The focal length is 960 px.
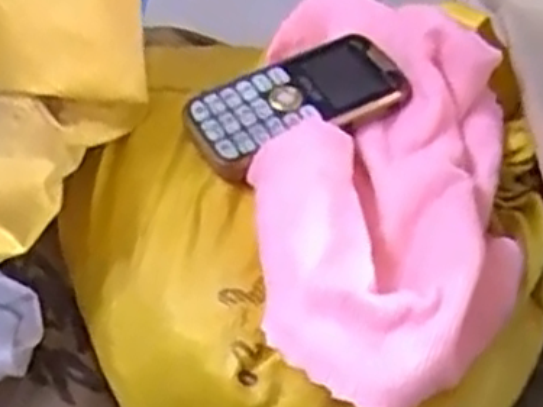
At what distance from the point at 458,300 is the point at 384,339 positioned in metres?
0.039

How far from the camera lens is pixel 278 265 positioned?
48.2cm

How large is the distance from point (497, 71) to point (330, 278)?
17.5 centimetres

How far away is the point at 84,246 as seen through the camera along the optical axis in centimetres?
56.0

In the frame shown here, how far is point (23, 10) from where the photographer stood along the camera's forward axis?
1.506 feet

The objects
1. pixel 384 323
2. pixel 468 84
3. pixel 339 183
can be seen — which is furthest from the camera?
pixel 468 84

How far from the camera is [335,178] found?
510mm

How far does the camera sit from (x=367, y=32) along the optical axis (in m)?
0.568

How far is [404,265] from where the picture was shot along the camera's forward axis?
497 millimetres

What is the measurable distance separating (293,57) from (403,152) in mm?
86

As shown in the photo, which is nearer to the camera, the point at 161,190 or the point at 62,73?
the point at 62,73

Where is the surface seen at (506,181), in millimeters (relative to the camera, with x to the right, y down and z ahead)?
(144, -14, 593)

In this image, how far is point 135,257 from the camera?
531 mm

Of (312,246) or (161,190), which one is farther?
(161,190)

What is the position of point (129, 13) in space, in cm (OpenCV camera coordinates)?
(-7.9, -10.6, 52.7)

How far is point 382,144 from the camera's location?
22.18 inches

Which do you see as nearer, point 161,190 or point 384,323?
point 384,323

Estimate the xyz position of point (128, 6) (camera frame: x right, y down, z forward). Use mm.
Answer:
(-80, -109, 525)

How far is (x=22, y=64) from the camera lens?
1.547 feet

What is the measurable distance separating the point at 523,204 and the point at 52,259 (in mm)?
290

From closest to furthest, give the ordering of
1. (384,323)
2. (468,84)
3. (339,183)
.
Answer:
(384,323) → (339,183) → (468,84)

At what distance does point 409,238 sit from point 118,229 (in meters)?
0.163

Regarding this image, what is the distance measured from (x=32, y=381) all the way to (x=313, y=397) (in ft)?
0.647
